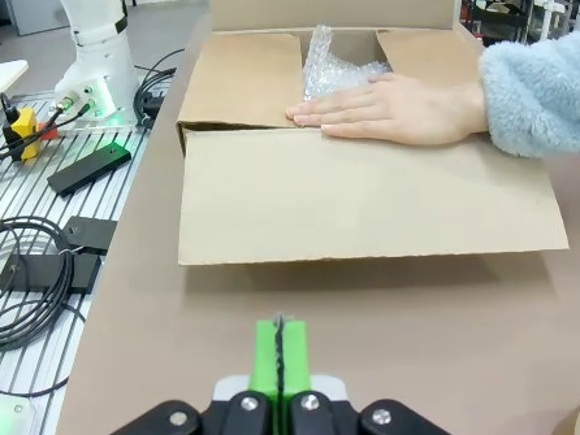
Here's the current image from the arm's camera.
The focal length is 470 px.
Q: If I'm looking through this camera, how far away is the surface at (377,203)? Answer in a sentence.
A: Its depth is about 366 millimeters.
Q: Please tell me whether the surface at (479,33) or the surface at (312,329) is farther from the camera. Answer in a sentence.
A: The farther one is the surface at (479,33).
Q: distance camera the surface at (559,299)
Answer in a sentence.
A: Its depth is about 389 millimeters.
Q: Tell me the distance between the surface at (271,109) and the surface at (150,40). Answer in a sentence.
A: I get 3206 millimeters.
Q: The surface at (150,40) is how far from the camera? Answer in a sentence.
A: The camera is 3214 millimeters from the surface at (150,40).
Q: what is distance of the surface at (485,216) to the camera
Answer in a sentence.
A: The depth is 360 millimeters.
Q: From this vantage point, how far off is the surface at (271,109)? Tell me briefly.
A: Estimated at 437 millimeters.
